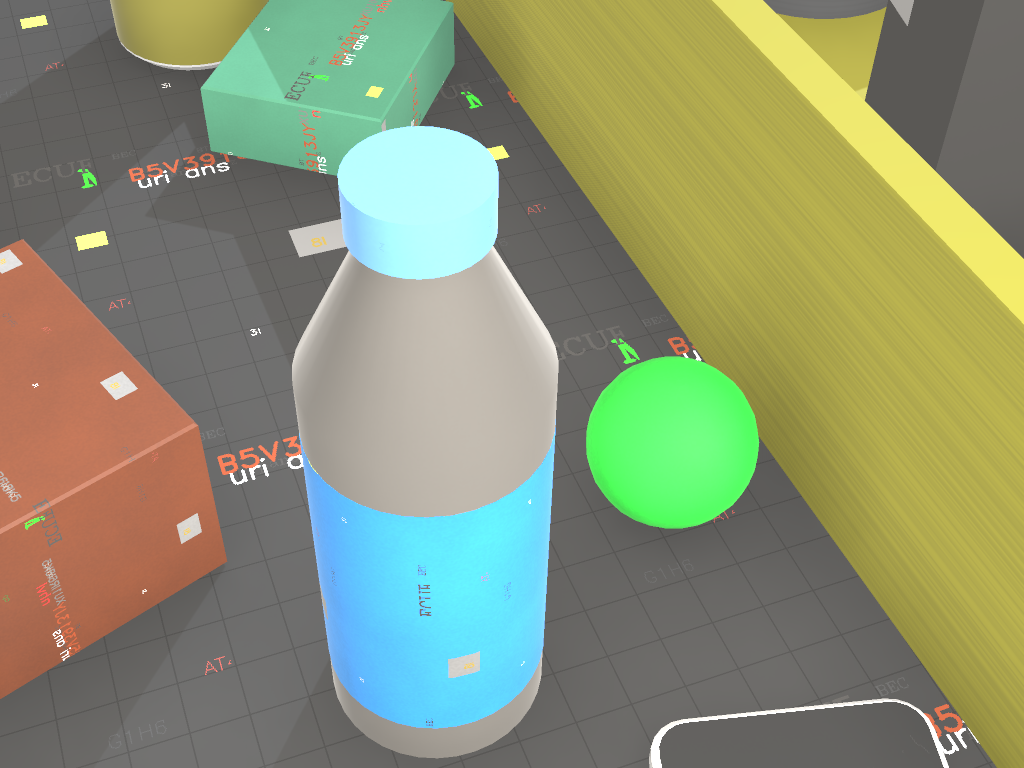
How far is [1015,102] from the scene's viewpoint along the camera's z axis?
1.459 feet

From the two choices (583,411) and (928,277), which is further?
(583,411)

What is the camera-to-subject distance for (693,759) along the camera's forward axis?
0.355 m

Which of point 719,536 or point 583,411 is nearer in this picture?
point 719,536

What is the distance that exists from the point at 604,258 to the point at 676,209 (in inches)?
2.04

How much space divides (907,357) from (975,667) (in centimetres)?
8.2

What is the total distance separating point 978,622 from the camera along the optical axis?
0.354m

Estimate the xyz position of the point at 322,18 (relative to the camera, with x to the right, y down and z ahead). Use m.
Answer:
(-0.074, -0.143, 0.551)

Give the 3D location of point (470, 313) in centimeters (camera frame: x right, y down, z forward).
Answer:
(-0.8, -1.4, 27.2)

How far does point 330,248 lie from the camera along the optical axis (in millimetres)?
502

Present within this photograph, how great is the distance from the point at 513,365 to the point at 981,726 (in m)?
0.174

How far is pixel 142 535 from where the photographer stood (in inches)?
14.69

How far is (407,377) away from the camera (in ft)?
0.898

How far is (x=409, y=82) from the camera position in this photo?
52.8 centimetres

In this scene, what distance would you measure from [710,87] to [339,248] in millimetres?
155

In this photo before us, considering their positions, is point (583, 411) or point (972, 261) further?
point (583, 411)

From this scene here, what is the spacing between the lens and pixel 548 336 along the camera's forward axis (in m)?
0.301
